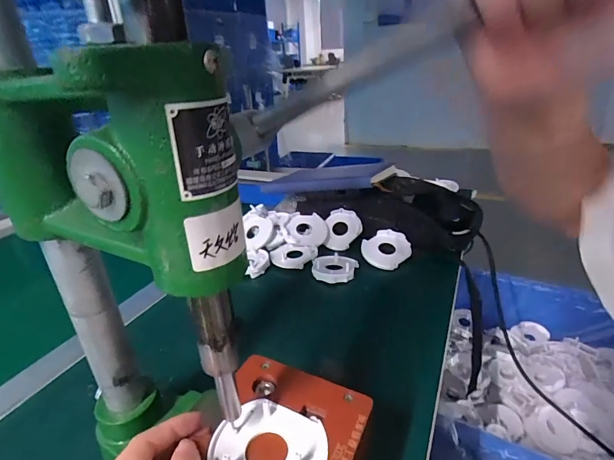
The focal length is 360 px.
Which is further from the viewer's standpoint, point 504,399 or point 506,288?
point 506,288

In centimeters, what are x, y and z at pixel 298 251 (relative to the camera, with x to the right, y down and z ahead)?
(-1.4, 3.3, 55.2)

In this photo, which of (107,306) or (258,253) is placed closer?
(107,306)

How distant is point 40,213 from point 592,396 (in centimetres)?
82.3

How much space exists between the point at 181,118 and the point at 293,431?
19.9cm

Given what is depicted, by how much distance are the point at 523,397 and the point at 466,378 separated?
107mm

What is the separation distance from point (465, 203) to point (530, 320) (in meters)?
0.359

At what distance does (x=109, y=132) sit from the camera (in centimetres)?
13.2

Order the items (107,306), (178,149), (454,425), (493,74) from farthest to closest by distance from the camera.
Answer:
(454,425), (107,306), (493,74), (178,149)

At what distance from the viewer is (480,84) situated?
0.176m

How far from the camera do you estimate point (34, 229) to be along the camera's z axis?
194 millimetres

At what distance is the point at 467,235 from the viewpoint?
1.911ft

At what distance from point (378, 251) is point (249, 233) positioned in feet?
0.694

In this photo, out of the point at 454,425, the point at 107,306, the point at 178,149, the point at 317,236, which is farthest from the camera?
the point at 317,236

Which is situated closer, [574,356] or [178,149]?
[178,149]

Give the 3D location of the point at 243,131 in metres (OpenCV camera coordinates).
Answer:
(-0.037, -0.056, 0.207)

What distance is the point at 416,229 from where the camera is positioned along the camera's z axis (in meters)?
0.581

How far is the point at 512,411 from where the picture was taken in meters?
0.626

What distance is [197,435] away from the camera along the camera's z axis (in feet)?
0.749

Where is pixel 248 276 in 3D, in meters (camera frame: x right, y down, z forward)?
(-0.083, 0.065, 0.506)

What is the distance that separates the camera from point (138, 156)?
0.131 m

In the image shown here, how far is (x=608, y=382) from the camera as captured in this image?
2.207 ft

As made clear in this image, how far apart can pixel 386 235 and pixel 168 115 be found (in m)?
0.457
